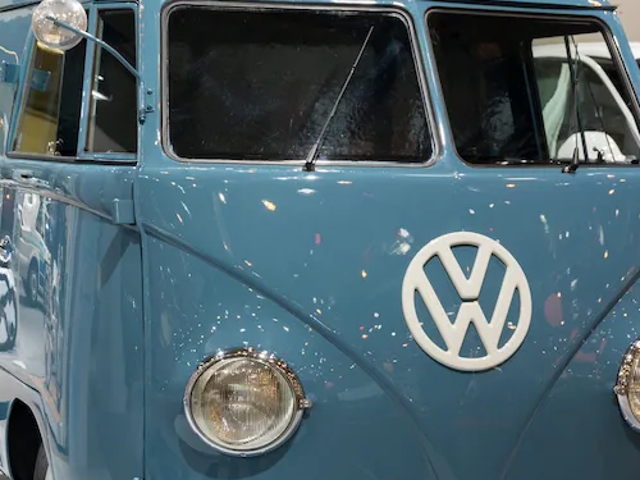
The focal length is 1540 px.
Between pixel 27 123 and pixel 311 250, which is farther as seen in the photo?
pixel 27 123

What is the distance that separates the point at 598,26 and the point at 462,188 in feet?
2.92

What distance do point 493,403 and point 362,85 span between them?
0.93 m

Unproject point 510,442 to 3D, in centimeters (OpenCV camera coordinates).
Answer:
(46, 49, 370)

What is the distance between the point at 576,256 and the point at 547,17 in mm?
844

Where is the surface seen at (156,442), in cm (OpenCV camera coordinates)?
(-38, 47, 361)

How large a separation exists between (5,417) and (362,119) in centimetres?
147

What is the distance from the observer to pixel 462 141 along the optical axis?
13.2 ft

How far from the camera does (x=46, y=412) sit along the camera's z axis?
4.01 m

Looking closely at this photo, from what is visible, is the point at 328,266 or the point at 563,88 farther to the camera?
the point at 563,88

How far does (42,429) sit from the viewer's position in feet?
13.4

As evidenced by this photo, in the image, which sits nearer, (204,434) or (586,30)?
(204,434)

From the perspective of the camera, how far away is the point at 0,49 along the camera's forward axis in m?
5.11

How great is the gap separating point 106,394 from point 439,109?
1121mm

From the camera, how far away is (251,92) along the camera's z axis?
13.1ft

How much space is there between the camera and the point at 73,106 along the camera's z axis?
431 cm

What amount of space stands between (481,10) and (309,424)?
4.32 ft

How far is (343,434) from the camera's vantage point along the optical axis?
3592 mm

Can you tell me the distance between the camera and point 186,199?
3649 mm

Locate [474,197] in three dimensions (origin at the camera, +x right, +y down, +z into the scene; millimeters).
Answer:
(379, -104, 3787)

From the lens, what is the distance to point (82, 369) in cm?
376
